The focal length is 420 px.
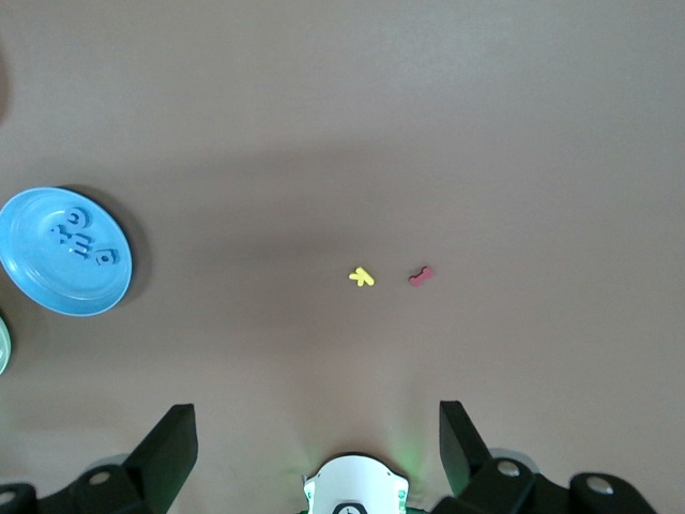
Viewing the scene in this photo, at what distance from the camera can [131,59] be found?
0.516 metres

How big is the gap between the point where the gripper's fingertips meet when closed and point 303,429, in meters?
0.607

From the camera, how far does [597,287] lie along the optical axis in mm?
592

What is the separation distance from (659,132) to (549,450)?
525 millimetres

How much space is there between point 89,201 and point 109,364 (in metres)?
0.290

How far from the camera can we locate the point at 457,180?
1.796ft

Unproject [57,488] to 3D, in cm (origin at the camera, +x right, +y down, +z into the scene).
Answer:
(-56.6, 45.3, 80.9)

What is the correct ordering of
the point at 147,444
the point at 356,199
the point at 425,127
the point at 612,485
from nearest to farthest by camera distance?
1. the point at 612,485
2. the point at 147,444
3. the point at 425,127
4. the point at 356,199

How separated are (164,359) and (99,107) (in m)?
0.392

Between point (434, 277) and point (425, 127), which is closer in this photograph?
point (425, 127)

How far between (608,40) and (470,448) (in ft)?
1.799

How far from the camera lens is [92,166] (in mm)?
568

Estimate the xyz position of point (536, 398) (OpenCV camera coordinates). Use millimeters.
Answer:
(311, 227, 668)

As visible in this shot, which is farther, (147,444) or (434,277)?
(434,277)

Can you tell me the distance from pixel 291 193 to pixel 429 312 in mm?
267

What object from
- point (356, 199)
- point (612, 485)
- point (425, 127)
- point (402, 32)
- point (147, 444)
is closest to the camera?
point (612, 485)

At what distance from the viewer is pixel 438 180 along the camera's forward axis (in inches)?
21.63

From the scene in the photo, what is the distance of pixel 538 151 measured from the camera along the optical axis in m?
0.528

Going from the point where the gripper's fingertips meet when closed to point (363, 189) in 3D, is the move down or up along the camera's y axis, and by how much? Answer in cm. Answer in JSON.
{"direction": "up", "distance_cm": 15.4}

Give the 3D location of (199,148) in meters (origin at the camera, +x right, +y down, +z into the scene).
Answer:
(-0.194, -0.147, 0.551)

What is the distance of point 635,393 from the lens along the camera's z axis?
0.653 metres

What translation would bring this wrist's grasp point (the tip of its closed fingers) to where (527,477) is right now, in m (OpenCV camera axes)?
(0.055, -0.007, -0.064)

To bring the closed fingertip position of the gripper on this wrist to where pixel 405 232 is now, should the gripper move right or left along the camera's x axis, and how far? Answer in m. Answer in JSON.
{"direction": "right", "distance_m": 0.095}

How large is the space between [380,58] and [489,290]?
0.350m

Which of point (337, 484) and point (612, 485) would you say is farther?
point (337, 484)

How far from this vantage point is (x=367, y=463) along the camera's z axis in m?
0.711

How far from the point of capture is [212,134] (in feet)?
1.784
